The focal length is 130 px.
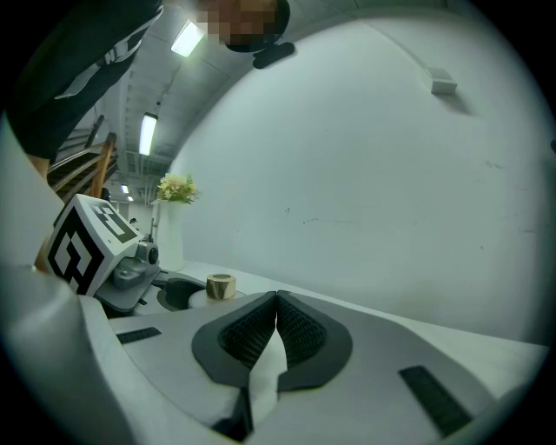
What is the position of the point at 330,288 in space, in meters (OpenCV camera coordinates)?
(0.131, 0.171, 0.292)

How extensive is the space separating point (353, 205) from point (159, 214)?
0.572 metres

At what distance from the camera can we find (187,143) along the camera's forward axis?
1.394 m

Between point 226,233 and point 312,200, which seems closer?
point 312,200

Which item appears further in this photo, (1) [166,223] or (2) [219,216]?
(2) [219,216]

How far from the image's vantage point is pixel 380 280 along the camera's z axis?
225 millimetres

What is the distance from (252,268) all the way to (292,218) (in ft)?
0.797

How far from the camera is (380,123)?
9.08 inches

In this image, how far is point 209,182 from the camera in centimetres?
75.3

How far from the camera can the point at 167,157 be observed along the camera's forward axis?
2281mm

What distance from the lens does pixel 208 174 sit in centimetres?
77.9

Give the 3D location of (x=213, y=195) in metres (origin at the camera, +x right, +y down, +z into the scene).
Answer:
(-0.376, -0.147, 0.705)

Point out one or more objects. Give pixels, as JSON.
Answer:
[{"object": "gold cap", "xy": [221, 286]}]

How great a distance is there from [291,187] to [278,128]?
0.837 feet

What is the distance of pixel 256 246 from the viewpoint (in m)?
0.456

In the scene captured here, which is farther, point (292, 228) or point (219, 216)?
point (219, 216)

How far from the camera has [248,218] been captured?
0.498m

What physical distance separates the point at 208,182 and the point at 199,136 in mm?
748
